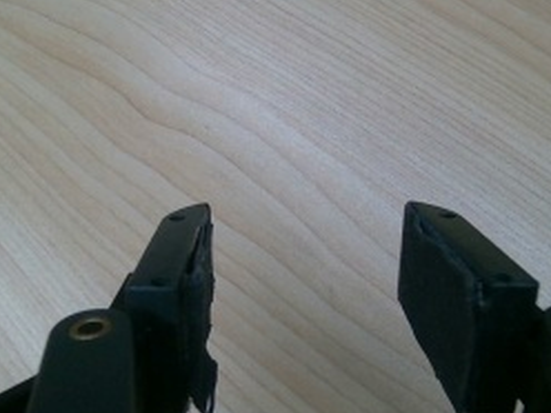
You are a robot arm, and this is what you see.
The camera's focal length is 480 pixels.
Input: Distance of point column 172, row 305 relative to point column 278, row 127? Report lengths in millimetres. Say it as you would aloud.
Output: one hundred seventeen millimetres
Input: Say the depth of point column 289, row 194. Report lengths in millimetres. Say it as you would aloud.
Output: one hundred sixty-eight millimetres
Input: What is the distance between the camera and point column 172, row 305? Report lengths in millimetres. Say it as you would aloud.
Output: seventy millimetres
Input: How far would I have to move to get from point column 289, row 194 to point column 367, row 29 in a straight line? Report lengths in millimetres. Say it as you would aloud.
Output: seventy-six millimetres
